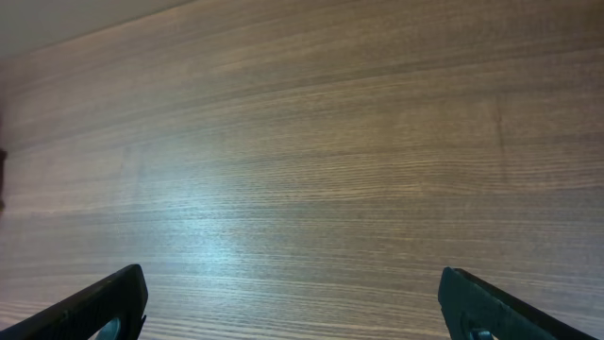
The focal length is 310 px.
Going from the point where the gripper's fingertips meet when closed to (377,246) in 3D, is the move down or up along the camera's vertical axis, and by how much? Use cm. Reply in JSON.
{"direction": "down", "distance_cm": 3.8}

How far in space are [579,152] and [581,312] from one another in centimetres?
13.2

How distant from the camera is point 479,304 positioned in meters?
0.076

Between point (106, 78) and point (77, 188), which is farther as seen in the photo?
point (106, 78)

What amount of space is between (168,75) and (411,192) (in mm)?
406

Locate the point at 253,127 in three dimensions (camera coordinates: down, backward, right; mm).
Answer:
(-52, -390, -58)

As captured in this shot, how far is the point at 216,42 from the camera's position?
1.566ft

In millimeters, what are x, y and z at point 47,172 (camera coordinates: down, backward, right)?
(6, -491, -408)

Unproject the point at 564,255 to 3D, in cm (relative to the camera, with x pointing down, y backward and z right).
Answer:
(6.9, -24.3, 21.3)

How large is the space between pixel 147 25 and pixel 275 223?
46.9 centimetres

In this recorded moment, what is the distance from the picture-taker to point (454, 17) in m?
0.358

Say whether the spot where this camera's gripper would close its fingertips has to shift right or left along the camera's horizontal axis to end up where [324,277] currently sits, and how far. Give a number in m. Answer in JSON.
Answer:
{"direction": "right", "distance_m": 0.024}

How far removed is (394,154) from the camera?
12.56 inches

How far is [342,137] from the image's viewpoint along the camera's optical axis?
0.345 m

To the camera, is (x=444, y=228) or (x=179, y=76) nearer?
(x=444, y=228)

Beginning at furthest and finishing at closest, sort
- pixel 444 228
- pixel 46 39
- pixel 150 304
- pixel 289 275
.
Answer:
pixel 46 39, pixel 150 304, pixel 289 275, pixel 444 228

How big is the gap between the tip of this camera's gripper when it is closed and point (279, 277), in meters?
0.227

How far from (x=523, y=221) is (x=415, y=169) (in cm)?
9.9

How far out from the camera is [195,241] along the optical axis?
0.355m

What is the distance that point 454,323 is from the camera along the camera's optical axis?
88mm

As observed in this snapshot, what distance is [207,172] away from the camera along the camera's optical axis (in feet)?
1.271

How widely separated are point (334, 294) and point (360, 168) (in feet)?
0.419

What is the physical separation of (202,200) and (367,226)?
0.656 ft

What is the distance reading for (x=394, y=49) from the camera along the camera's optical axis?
368 mm

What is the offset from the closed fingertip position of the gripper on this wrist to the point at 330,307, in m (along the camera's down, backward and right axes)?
(0.094, -0.189, 0.029)

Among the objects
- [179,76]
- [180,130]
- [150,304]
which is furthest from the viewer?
[179,76]

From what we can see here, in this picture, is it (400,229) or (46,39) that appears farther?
(46,39)
